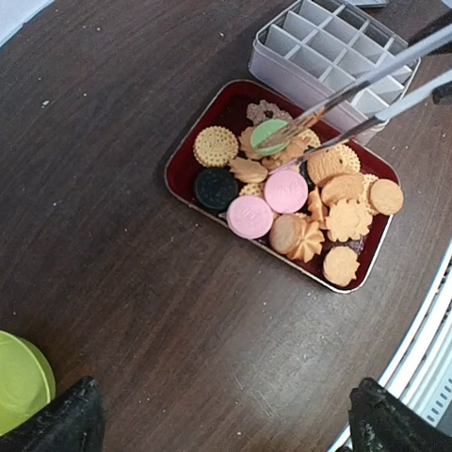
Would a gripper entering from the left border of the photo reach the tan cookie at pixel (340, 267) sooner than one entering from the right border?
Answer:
No
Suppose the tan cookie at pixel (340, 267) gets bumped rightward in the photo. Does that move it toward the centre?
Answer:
No
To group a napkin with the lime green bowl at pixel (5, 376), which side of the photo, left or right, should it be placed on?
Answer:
Left
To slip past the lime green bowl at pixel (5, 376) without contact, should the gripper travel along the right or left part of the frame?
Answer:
Right
